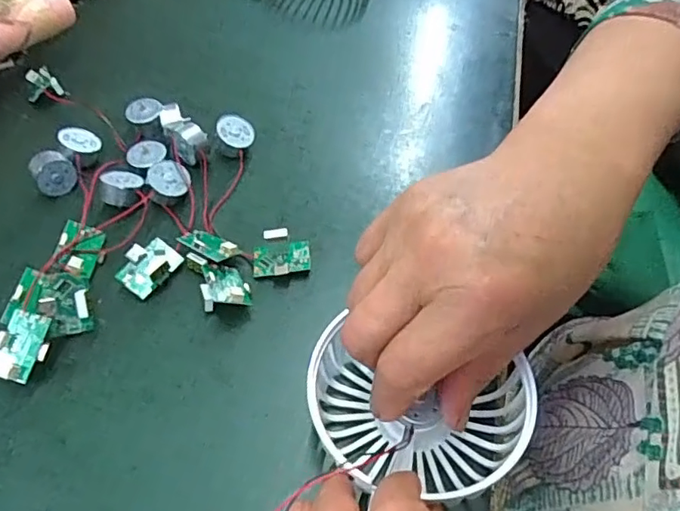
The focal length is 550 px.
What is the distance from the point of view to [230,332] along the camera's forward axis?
0.903 feet

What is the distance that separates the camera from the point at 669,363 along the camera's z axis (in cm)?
27.1

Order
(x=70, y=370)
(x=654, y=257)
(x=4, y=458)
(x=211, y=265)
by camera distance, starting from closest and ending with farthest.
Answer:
(x=4, y=458) < (x=70, y=370) < (x=211, y=265) < (x=654, y=257)

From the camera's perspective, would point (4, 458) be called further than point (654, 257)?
No

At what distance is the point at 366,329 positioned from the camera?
0.667 ft

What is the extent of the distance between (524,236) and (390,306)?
0.175 ft

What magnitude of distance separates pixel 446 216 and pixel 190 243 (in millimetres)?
153

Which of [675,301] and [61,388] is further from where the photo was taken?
[675,301]

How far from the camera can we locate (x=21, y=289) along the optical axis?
0.27m

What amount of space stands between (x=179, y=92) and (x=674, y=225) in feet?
1.62

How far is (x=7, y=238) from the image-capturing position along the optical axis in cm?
31.1

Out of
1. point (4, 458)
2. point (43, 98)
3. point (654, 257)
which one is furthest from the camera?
point (654, 257)

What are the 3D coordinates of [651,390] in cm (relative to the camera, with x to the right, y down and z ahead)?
(15.5, 6.7, 27.5)

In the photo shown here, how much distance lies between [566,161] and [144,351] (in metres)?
0.21

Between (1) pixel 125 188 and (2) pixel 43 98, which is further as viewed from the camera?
(2) pixel 43 98

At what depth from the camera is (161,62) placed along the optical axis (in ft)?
1.40

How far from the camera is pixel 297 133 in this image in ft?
1.22

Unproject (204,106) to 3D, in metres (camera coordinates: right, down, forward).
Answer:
(-0.096, -0.106, 0.392)

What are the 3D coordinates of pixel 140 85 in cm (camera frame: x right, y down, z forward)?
(-14.6, -12.5, 40.5)

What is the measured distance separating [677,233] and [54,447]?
57.6cm

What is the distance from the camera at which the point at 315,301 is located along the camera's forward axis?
289mm

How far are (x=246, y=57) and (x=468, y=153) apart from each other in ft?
0.62

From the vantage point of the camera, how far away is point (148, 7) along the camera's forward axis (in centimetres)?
46.8
